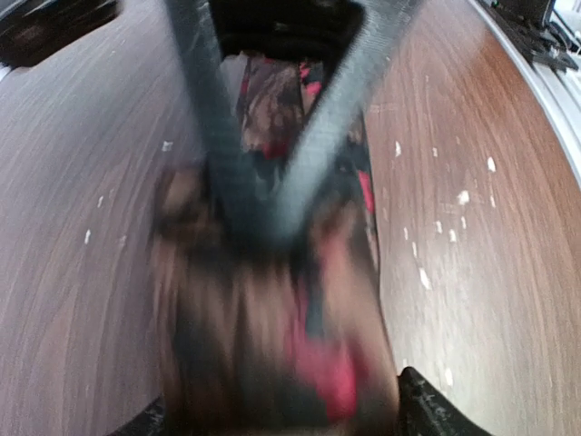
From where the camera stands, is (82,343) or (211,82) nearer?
(211,82)

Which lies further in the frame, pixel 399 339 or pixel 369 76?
pixel 399 339

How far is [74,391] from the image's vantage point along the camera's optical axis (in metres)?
0.097

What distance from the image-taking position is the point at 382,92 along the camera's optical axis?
0.171 metres

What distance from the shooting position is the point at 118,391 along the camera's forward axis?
0.321 ft

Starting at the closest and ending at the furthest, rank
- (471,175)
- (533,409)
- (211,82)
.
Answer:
(211,82) → (533,409) → (471,175)

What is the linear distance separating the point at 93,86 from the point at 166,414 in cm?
27.4

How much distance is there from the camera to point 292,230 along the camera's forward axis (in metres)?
0.072

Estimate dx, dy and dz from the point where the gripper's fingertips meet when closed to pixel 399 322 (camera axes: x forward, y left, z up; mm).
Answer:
(13, -37, 18)

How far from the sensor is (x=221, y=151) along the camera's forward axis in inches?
2.55

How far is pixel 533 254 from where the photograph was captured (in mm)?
113

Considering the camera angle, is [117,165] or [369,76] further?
[117,165]

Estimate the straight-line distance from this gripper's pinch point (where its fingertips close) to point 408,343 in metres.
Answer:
0.042

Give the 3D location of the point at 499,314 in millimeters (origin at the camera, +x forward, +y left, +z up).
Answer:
(103, -82, -36)

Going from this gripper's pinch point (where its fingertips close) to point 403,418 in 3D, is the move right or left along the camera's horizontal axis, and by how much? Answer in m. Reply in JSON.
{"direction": "right", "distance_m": 0.034}

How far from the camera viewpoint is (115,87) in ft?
0.669

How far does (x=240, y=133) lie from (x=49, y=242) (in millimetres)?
151

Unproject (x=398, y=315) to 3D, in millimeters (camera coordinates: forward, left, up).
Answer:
(108, -38, -33)

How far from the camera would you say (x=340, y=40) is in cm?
7.0

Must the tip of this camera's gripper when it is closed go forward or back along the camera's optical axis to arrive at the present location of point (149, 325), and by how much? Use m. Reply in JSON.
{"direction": "forward", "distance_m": 0.018}

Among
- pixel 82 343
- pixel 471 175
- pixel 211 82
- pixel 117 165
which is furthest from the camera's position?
pixel 117 165

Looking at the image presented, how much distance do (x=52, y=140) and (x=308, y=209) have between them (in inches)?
9.26

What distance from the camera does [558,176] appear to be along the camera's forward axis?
0.436 feet

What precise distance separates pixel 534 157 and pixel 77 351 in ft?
0.854

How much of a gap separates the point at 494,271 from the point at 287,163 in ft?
0.335

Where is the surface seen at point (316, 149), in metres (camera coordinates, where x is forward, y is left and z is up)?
(0.068, -0.004, 0.018)

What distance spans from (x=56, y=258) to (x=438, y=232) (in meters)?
0.192
